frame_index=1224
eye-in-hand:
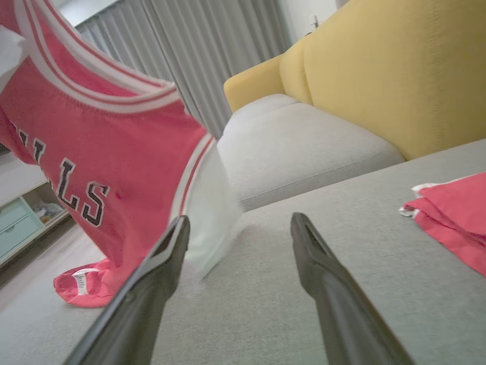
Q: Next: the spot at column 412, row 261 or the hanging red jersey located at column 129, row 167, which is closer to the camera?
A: The spot at column 412, row 261
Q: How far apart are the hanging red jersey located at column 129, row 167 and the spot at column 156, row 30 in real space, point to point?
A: 3.685 m
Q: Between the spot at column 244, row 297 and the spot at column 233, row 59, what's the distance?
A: 3.571 m
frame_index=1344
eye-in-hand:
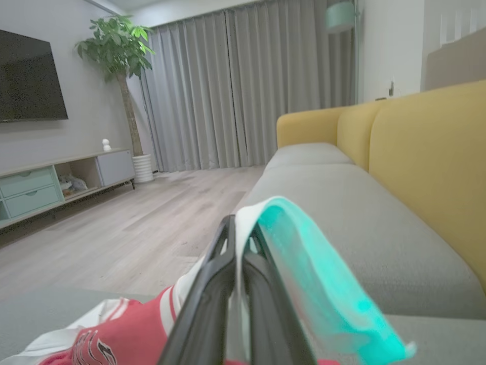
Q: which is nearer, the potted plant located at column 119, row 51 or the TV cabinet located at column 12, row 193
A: The TV cabinet
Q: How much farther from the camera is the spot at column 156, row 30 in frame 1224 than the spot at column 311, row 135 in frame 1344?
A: 0.675 m
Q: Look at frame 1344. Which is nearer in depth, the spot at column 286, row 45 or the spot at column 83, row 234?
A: The spot at column 83, row 234
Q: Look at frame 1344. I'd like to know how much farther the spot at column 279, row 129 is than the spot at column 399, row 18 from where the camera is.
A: 1.059 m
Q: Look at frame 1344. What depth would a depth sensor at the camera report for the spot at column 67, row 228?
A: 1.901 m
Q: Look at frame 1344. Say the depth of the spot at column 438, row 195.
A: 0.639 m
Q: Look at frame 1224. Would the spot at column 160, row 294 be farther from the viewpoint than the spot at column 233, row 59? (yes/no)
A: No
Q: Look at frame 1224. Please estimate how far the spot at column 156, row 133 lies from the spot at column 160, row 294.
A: 0.220 m
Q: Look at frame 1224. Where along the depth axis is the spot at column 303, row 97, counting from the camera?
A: 1.584 m
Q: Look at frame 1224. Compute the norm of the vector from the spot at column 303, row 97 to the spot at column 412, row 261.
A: 1.509 m
